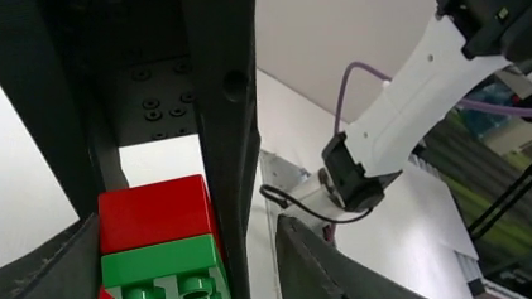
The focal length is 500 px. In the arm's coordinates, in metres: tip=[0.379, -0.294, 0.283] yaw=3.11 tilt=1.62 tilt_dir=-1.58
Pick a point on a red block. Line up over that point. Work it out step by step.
Red block: pixel (157, 213)
Where the gripper would land: (188, 228)
Offset right in the picture ≈ -0.011 m
Offset up in the picture ≈ 0.000 m
Picture right, in the arm's axes = (cos(yaw), sin(yaw)) = (cos(3.11), sin(3.11)) = (-1.000, 0.032)
Picture up, in the arm's axes = (-sin(yaw), cos(yaw)) = (-0.032, -1.000)
Move = offset right * picture right + offset up * picture up = -0.011 * (-1.000, 0.032) + 0.000 * (-0.032, -1.000) = (0.011, 0.000) m
Target = tip + move = (0.379, -0.294) + (0.011, 0.000) = (0.390, -0.294) m
Distance to move = sqrt(0.011^2 + 0.000^2) = 0.011 m
Already lined up (within 0.02 m)? 0.011 < 0.02, so yes
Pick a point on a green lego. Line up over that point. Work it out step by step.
Green lego: pixel (171, 285)
Where the gripper would land: (188, 228)
Offset right in the picture ≈ -0.001 m
Offset up in the picture ≈ -0.018 m
Picture right, in the arm's axes = (cos(yaw), sin(yaw)) = (cos(3.11), sin(3.11)) = (-1.000, 0.032)
Picture up, in the arm's axes = (-sin(yaw), cos(yaw)) = (-0.032, -1.000)
Move = offset right * picture right + offset up * picture up = -0.001 * (-1.000, 0.032) + (-0.018) * (-0.032, -1.000) = (0.002, 0.018) m
Target = tip + move = (0.379, -0.294) + (0.002, 0.018) = (0.381, -0.276) m
Distance to move = sqrt(0.002^2 + 0.018^2) = 0.018 m
Already lined up (within 0.02 m)? 0.018 < 0.02, so yes
